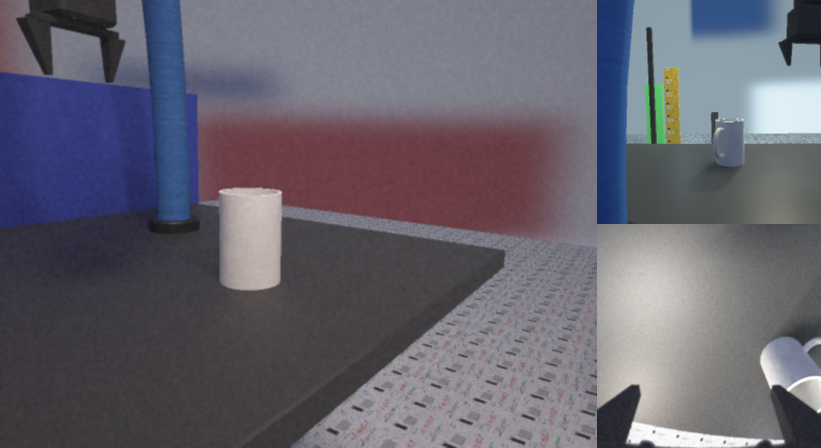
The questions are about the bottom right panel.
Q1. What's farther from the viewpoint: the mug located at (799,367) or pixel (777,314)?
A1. pixel (777,314)

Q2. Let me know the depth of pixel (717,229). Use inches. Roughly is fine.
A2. 11 inches

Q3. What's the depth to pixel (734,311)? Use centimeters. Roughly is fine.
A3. 33 centimeters

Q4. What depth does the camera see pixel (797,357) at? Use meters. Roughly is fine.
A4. 0.29 meters

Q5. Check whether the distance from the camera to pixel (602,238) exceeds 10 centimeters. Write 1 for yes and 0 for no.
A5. 1

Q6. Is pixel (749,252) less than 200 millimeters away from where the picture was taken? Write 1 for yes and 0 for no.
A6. 0

